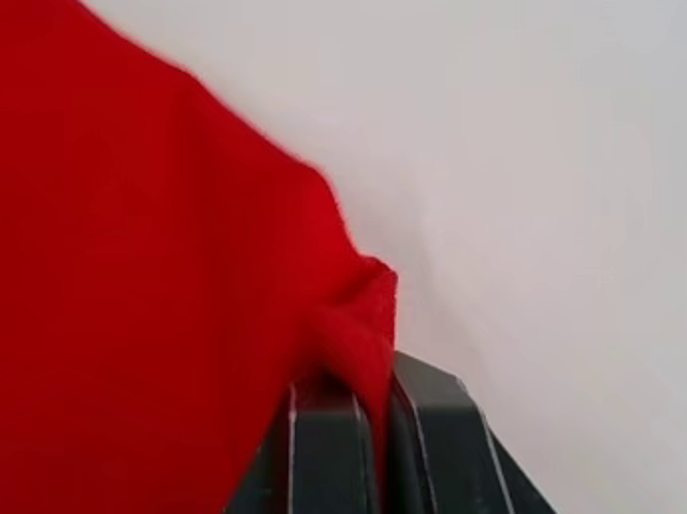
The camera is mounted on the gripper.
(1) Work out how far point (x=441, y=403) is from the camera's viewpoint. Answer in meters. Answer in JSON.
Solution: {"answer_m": 0.07}
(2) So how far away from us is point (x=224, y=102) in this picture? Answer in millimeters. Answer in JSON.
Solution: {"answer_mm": 139}
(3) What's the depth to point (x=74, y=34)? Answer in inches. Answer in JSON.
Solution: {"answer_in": 6}
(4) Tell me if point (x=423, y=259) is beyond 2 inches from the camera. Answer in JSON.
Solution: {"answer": true}
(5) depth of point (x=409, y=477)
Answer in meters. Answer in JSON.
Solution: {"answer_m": 0.07}
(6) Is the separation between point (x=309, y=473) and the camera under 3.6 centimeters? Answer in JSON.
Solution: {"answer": false}
